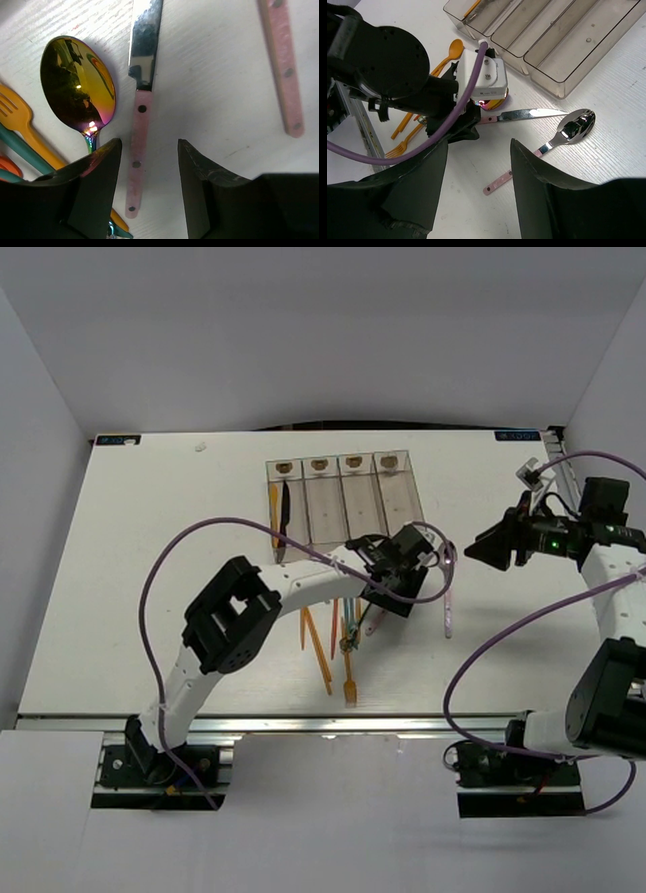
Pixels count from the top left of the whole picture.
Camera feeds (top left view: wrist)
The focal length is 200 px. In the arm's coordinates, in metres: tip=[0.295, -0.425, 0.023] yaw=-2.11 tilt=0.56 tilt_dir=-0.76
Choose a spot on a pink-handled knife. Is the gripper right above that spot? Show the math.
Pink-handled knife: pixel (139, 124)
Where the gripper would land: (148, 141)
Offset right in the picture ≈ -0.006 m
Offset up in the picture ≈ 0.015 m
Picture right, in the arm's axes = (cos(yaw), sin(yaw)) = (cos(-2.11), sin(-2.11)) = (-0.513, -0.858)
Picture up, in the arm's axes = (-sin(yaw), cos(yaw)) = (0.858, -0.513)
Move = offset right · picture right + offset up · picture up = -0.006 · (-0.513, -0.858) + 0.015 · (0.858, -0.513) = (0.016, -0.003) m
New position = tip + move = (0.295, -0.425) + (0.016, -0.003) = (0.311, -0.428) m
Distance to move = √(0.016² + (-0.003)²) = 0.016 m
Lined up (within 0.02 m)? 0.016 < 0.02, so yes
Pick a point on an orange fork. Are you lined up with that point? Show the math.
Orange fork: pixel (20, 119)
Where the gripper would land: (148, 141)
Offset right in the picture ≈ -0.088 m
Offset up in the picture ≈ 0.023 m
Picture right, in the arm's axes = (cos(yaw), sin(yaw)) = (cos(-2.11), sin(-2.11)) = (-0.513, -0.858)
Picture up, in the arm's axes = (-sin(yaw), cos(yaw)) = (0.858, -0.513)
Move = offset right · picture right + offset up · picture up = -0.088 · (-0.513, -0.858) + 0.023 · (0.858, -0.513) = (0.065, 0.064) m
New position = tip + move = (0.295, -0.425) + (0.065, 0.064) = (0.360, -0.361) m
Distance to move = √(0.065² + 0.064²) = 0.091 m
Lined up (within 0.02 m)? 0.091 ≥ 0.02, so no
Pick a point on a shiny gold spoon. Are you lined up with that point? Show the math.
Shiny gold spoon: pixel (77, 84)
Where the gripper would land: (148, 141)
Offset right in the picture ≈ -0.040 m
Offset up in the picture ≈ 0.049 m
Picture right, in the arm's axes = (cos(yaw), sin(yaw)) = (cos(-2.11), sin(-2.11)) = (-0.513, -0.858)
Picture up, in the arm's axes = (-sin(yaw), cos(yaw)) = (0.858, -0.513)
Move = offset right · picture right + offset up · picture up = -0.040 · (-0.513, -0.858) + 0.049 · (0.858, -0.513) = (0.063, 0.009) m
New position = tip + move = (0.295, -0.425) + (0.063, 0.009) = (0.358, -0.416) m
Distance to move = √(0.063² + 0.009²) = 0.064 m
Lined up (within 0.02 m)? 0.064 ≥ 0.02, so no
